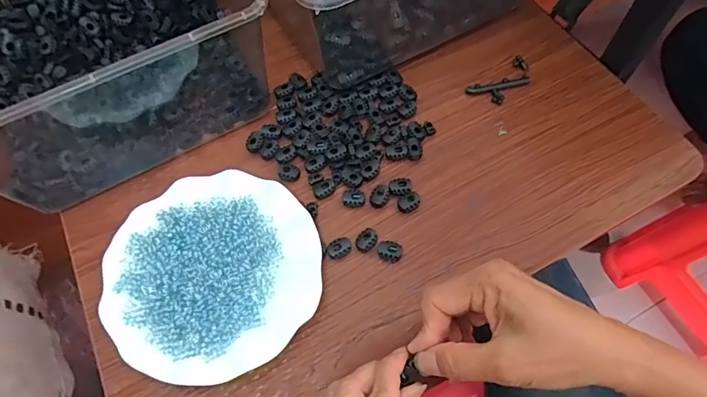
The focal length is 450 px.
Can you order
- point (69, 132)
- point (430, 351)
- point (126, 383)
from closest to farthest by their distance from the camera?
point (430, 351), point (126, 383), point (69, 132)

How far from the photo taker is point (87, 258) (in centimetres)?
42.1

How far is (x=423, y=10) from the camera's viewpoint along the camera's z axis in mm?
469

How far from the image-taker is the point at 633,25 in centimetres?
44.3

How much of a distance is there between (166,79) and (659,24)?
0.50 meters

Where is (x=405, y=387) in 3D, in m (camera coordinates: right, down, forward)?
(0.035, 0.125, 0.295)

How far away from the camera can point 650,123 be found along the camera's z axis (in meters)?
0.45

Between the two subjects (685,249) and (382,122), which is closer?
(382,122)

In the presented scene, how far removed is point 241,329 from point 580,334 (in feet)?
0.83

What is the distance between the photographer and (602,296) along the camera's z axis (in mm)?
931

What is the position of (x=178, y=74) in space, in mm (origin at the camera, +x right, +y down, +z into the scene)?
(-189, -134, 483)

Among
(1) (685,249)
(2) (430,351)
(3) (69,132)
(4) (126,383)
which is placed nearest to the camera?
(2) (430,351)

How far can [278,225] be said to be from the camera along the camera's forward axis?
0.41 m

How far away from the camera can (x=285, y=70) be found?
51.9 centimetres

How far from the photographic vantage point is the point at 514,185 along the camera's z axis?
1.415 ft

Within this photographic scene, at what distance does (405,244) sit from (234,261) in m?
0.15

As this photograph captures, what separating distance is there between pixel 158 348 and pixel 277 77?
31.3cm

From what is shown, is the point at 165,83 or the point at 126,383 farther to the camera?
the point at 165,83

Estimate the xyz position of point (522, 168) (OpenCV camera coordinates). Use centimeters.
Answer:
(16.6, -3.0, 44.0)

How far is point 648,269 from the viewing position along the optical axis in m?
0.81

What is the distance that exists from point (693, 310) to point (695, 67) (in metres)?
0.42

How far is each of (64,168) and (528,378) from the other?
0.44 m
